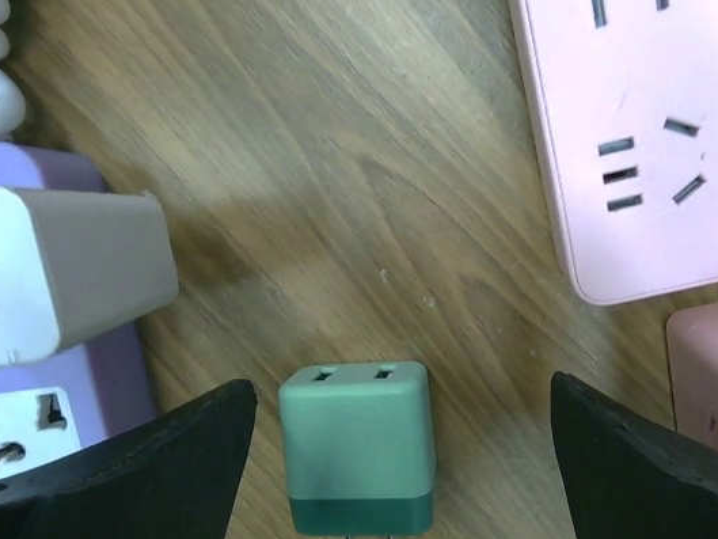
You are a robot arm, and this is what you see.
> How close are the fingertips to the green USB plug, distance-wise? Reply in plain English.
roughly 0.9 in
> Left/right offset of the white charger at 78,264 with respect to the end effector? Reply in plain English.
Probably 2.2 in left.
> Work out how far the gripper fingertips are from the purple power strip at 101,375. Reply in plain English.
3.2 in from the fingertips.
